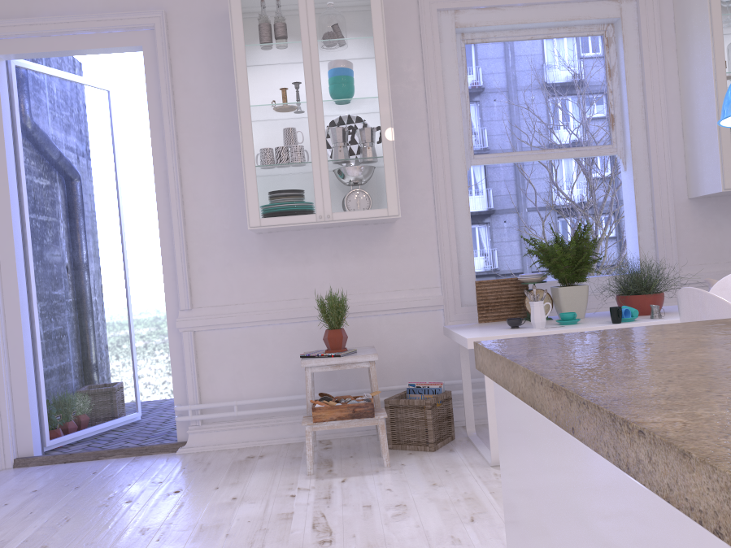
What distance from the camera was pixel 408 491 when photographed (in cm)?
311

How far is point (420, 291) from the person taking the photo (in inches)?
169

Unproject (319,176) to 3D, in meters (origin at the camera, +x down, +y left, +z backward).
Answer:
(-0.52, 0.24, -3.87)

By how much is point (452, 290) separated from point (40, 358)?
100 inches

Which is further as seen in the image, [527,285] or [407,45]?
[407,45]

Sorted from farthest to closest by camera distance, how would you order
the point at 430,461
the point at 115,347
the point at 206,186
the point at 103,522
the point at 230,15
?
the point at 115,347 > the point at 206,186 > the point at 230,15 > the point at 430,461 > the point at 103,522

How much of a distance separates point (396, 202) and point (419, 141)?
1.93 feet

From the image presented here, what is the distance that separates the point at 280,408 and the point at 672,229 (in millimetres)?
2585

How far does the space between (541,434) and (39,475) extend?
384 cm

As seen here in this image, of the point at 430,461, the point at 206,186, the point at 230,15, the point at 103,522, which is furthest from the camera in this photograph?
the point at 206,186

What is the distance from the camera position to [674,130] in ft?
14.3

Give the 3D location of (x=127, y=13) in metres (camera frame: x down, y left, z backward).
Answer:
(-1.49, 1.36, -4.17)

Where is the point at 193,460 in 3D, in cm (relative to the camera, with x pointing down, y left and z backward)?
(103, 94, -399)

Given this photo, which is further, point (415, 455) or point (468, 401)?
point (468, 401)

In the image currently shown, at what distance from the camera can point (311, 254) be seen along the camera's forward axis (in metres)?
4.26

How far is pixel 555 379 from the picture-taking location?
765 mm

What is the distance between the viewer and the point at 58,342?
461 centimetres

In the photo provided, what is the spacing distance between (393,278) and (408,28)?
1.49 meters

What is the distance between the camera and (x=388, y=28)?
428 centimetres

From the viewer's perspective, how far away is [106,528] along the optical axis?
2974 millimetres

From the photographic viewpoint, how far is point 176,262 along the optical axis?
421 centimetres

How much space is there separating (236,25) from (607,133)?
2333 millimetres

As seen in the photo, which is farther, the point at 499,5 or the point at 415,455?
the point at 499,5
